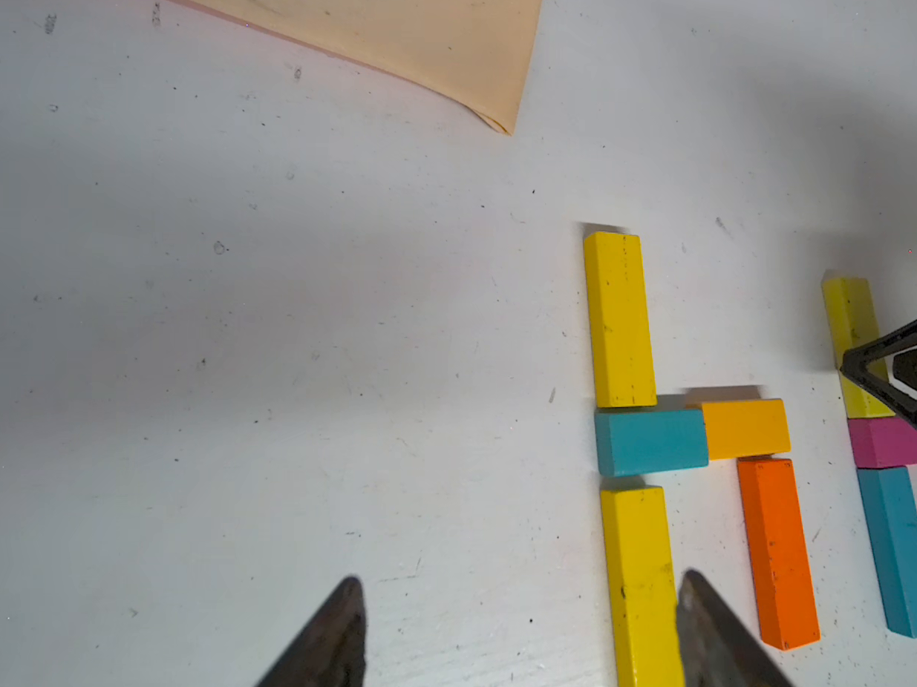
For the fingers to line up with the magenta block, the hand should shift 23.8 centimetres to the right.
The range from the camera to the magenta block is 32.0 centimetres.
